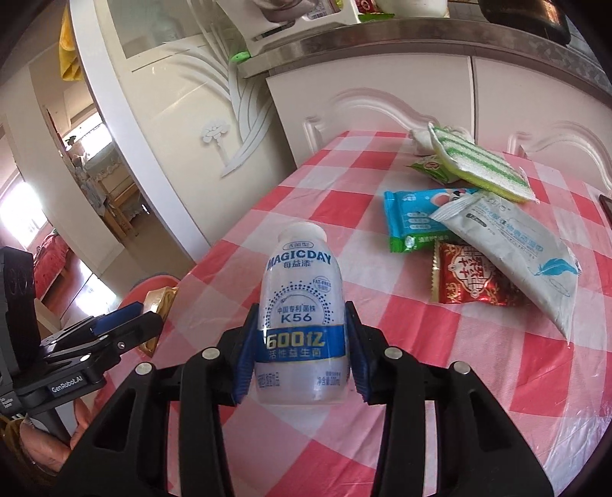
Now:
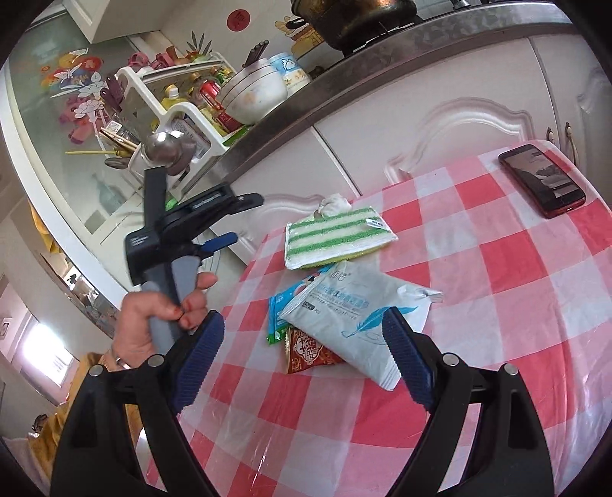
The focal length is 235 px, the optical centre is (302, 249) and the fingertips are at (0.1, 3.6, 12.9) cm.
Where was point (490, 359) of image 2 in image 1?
[601, 346]
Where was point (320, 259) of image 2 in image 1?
[482, 176]
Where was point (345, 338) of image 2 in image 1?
[533, 275]
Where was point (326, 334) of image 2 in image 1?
[515, 262]
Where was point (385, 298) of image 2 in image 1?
[558, 251]
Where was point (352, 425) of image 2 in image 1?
[513, 389]
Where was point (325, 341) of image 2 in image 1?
[516, 270]
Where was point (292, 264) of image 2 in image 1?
[459, 164]
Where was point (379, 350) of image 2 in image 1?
[566, 301]
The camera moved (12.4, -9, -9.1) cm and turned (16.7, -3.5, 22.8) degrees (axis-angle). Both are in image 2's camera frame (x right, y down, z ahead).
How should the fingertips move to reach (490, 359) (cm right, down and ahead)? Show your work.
In image 1: (601, 346)
Lens distortion: too large to triangulate
Estimated depth ≈ 11.0 cm
Right of the camera ≈ 13.0 cm
Down from the camera ≈ 7.7 cm
From the fingertips = (right, down, depth) − fingertips = (13.0, 7.7, 11.0) − (0.1, 3.6, 12.9) = (12.9, 4.1, -1.9) cm
Between the fingers? no
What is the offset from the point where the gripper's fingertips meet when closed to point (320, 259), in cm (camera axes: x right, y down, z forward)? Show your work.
In image 1: (482, 176)
Lens distortion: too large to triangulate
Estimated depth ≈ 26.1 cm
Right of the camera = (x − centre x) × depth ÷ focal length = (320 − 302) × 26.1 ÷ 235 = 2.0 cm
Down from the camera = (y − centre y) × depth ÷ focal length = (259 − 249) × 26.1 ÷ 235 = 1.1 cm
From the fingertips = (right, down, depth) − fingertips = (2.0, 1.1, 26.1) − (0.1, 3.6, 12.9) = (1.9, -2.5, 13.2) cm
Between the fingers? no
